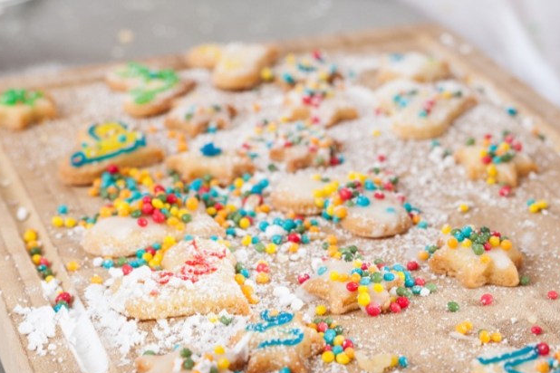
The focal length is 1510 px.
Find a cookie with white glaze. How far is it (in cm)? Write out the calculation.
Pixel: (182, 285)
Edges: (110, 298), (234, 273)
Apparent size = √((234 - 110)² + (298 - 273)²) = 126 px
True size ≈ 5.7 cm
Distance = focal length · true size / apparent size = 1510 · 5.7 / 126 = 68.3 cm
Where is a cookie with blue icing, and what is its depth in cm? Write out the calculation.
Pixel: (107, 152)
Edges: (58, 167), (161, 149)
Apparent size = √((161 - 58)² + (167 - 149)²) = 105 px
True size ≈ 5.5 cm
Distance = focal length · true size / apparent size = 1510 · 5.5 / 105 = 79.1 cm
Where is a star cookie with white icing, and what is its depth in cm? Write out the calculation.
Pixel: (477, 257)
Edges: (435, 250), (519, 265)
Apparent size = √((519 - 435)² + (265 - 250)²) = 85 px
True size ≈ 4.0 cm
Distance = focal length · true size / apparent size = 1510 · 4.0 / 85 = 71.1 cm
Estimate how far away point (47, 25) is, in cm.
109.0
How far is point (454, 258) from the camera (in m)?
0.705
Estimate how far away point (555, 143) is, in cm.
83.1
